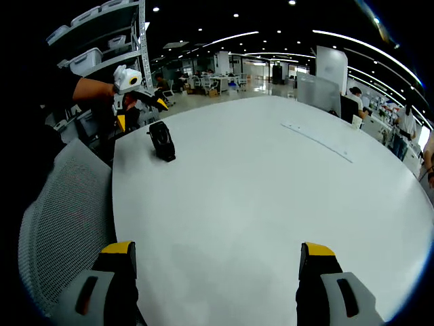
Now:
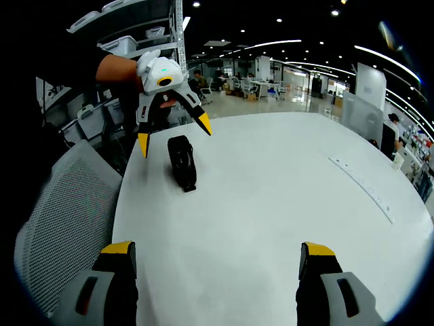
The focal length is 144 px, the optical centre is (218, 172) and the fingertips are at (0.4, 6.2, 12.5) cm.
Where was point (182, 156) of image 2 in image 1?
[162, 134]
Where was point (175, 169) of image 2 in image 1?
[157, 146]
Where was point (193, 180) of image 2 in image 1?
[173, 153]
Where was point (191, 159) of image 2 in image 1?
[169, 138]
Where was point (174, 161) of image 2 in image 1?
[156, 138]
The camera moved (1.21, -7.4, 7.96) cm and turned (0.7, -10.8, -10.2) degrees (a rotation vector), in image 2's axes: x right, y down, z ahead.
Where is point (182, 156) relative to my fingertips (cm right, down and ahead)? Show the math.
Same point in image 1: (162, 134)
Lens distortion: too large to triangulate
Estimated depth ≈ 26.4 cm
Right of the camera ≈ -6.9 cm
Down from the camera ≈ -3.1 cm
Offset = (right, down, depth) − fingertips = (-6.9, -3.1, 26.4) − (0.4, 6.2, 12.5) = (-7.3, -9.3, 13.9) cm
Between the fingers? no
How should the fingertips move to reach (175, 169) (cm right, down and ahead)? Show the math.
Same point in image 1: (157, 146)
Lens distortion: too large to triangulate
Estimated depth ≈ 27.8 cm
Right of the camera ≈ -8.6 cm
Down from the camera ≈ -0.7 cm
Offset = (right, down, depth) − fingertips = (-8.6, -0.7, 27.8) − (0.4, 6.2, 12.5) = (-9.0, -6.9, 15.3) cm
Between the fingers? no
